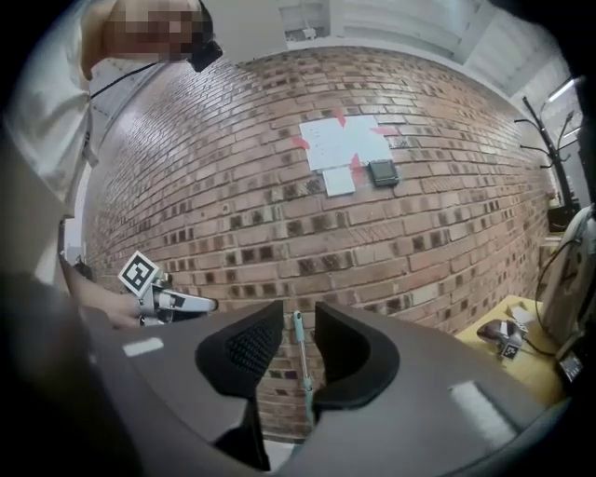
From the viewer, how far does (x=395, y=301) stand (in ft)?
1.23

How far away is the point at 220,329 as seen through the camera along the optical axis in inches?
2.09

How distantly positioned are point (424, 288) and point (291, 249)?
471mm

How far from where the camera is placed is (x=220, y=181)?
0.49 m

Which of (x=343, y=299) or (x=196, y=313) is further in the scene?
(x=343, y=299)

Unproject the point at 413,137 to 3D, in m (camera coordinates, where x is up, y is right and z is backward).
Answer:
(0.379, 0.452, -0.396)

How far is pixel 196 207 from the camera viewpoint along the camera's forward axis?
1.647 ft

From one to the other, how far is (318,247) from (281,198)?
195 millimetres

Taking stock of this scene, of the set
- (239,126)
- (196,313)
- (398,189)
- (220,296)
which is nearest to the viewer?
(196,313)

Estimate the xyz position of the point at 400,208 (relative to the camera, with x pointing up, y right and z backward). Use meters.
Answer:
(0.082, 0.332, -0.393)

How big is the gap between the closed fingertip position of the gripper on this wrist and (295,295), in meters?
0.35

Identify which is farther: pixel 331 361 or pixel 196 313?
pixel 196 313

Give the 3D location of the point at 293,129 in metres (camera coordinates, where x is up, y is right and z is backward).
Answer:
(0.398, -0.016, -0.464)

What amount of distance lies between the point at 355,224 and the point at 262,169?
0.37 m

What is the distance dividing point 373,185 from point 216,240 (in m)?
0.58

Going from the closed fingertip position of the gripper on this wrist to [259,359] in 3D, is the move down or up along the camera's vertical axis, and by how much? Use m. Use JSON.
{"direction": "down", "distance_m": 0.027}

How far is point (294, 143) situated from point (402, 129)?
44.0cm

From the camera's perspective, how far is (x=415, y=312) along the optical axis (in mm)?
358

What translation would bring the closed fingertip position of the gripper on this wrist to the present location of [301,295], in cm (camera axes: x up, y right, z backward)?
(-14.4, 1.7, -31.5)

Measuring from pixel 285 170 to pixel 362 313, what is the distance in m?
0.47

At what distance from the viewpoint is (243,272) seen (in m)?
0.45

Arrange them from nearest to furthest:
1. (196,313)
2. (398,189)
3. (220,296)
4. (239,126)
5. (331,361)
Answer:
(331,361), (196,313), (398,189), (220,296), (239,126)

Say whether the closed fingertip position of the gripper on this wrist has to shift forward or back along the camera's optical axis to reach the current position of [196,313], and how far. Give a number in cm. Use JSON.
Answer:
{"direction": "forward", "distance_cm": 10.5}

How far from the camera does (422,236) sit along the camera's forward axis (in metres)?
0.38

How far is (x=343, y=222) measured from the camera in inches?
16.45

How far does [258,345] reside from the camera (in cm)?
7.0
